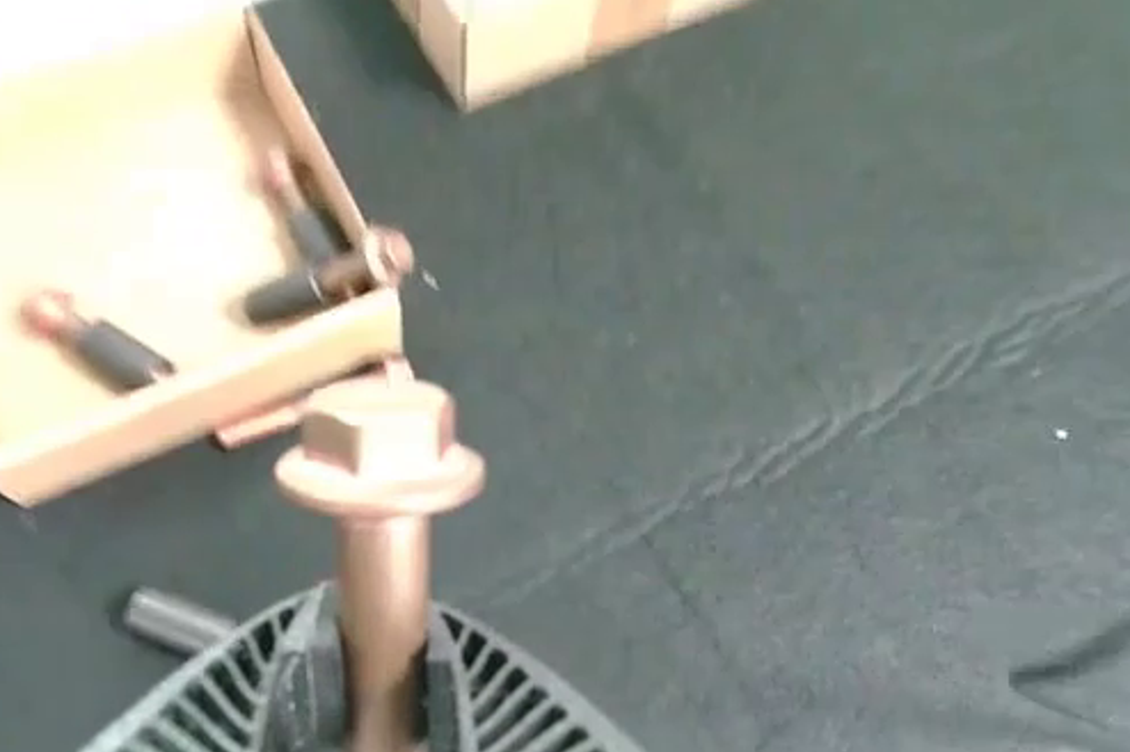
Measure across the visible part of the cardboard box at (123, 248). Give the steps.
Physical span: about 15.5 cm
Opposite edges: (52, 70), (198, 435)
Span in the image = sqrt((198 - 52)^2 + (435 - 70)^2) = 393 px
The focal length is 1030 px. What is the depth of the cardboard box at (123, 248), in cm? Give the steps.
Depth = focal length * physical span / span in the image = 1030 * 15.5 / 393 = 40.6 cm
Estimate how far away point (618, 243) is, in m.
0.42
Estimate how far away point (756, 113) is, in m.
0.44
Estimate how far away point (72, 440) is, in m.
0.34
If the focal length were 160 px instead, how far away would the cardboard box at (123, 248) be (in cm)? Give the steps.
Depth = focal length * physical span / span in the image = 160 * 15.5 / 393 = 6.3 cm
